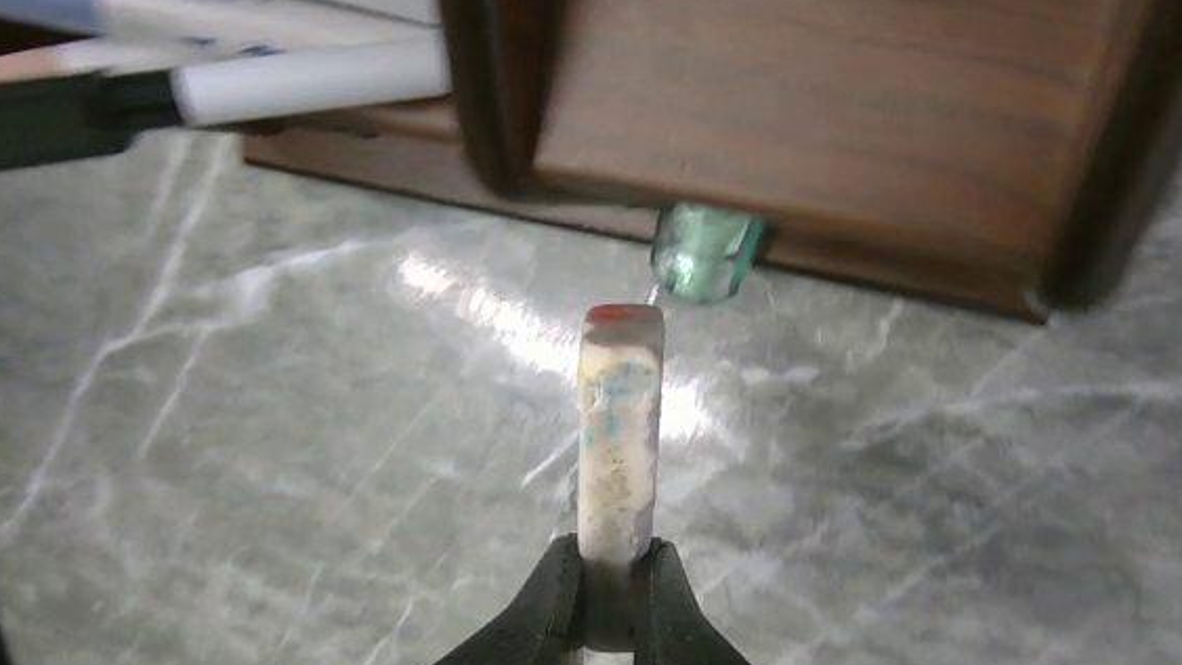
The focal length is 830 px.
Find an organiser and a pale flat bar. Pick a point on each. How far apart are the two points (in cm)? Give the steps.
Organiser: at (796, 105), depth ≈ 10.2 cm
Pale flat bar: at (622, 426), depth ≈ 12.0 cm
Offset in the image plane ≈ 4.5 cm
Depth offset = 12.0 − 10.2 = 1.8 cm
Distance = √(offset in the image plane² + depth offset²) = √(4.5² + 1.8²) = 4.8 cm
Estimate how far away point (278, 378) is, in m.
0.248
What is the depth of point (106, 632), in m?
0.306
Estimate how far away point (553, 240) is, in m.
0.209
